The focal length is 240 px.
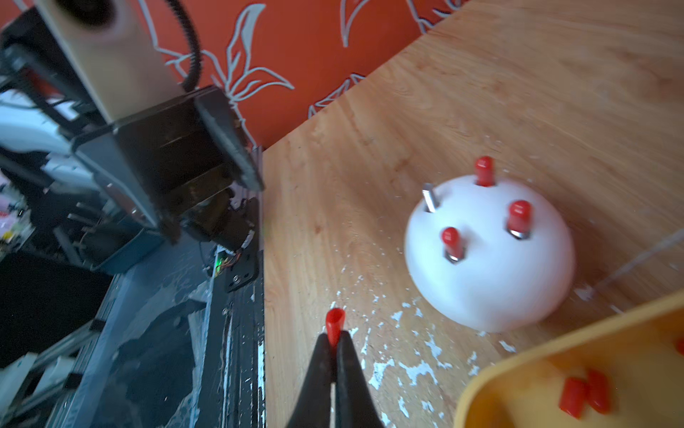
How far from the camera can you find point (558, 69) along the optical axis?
1.100 feet

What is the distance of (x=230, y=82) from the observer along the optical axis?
0.586 m

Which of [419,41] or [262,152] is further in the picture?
[262,152]

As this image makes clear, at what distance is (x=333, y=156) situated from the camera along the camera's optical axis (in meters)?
0.490

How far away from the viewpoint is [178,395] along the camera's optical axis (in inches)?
14.29

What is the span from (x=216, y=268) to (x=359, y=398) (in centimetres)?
49.3

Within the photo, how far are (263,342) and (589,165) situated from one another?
442mm

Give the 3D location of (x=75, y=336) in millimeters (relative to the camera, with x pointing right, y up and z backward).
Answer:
(-649, -298, -599)

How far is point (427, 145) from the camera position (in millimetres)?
381

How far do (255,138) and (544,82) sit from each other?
63.0 centimetres

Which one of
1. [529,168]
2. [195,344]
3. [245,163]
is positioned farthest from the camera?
[195,344]

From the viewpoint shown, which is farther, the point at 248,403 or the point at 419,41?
the point at 419,41

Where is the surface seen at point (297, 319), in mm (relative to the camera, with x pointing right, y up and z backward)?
(-52, -143, -330)

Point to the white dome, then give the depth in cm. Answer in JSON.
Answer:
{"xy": [491, 281], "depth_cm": 15.4}

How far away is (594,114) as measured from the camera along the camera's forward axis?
278 mm

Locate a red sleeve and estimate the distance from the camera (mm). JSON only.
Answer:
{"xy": [334, 322], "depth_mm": 93}

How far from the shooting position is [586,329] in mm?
146

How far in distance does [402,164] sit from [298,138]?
316 millimetres

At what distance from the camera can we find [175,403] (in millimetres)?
357
